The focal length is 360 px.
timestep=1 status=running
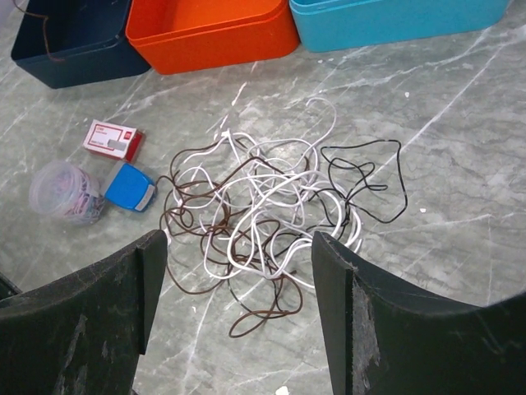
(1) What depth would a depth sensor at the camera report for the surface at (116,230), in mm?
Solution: 378 mm
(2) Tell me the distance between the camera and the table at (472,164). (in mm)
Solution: 287 mm
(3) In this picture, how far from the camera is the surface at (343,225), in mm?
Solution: 300 mm
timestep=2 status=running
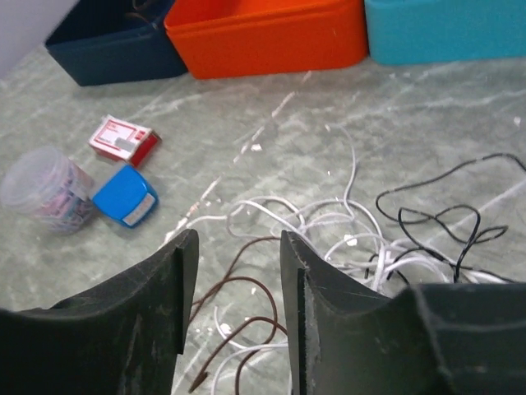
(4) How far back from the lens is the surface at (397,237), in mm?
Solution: 214 mm
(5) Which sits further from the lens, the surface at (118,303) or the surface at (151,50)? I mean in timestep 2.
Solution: the surface at (151,50)
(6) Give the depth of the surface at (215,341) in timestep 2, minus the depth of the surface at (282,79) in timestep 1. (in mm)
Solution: -154 mm
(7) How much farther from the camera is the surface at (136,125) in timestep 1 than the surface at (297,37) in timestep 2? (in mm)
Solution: 124 mm
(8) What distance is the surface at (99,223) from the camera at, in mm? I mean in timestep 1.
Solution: 389 mm
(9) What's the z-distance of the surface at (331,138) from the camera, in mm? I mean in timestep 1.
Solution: 332 mm
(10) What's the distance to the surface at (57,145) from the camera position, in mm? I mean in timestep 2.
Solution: 393 mm
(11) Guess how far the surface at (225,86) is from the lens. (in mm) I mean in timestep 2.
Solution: 348 mm
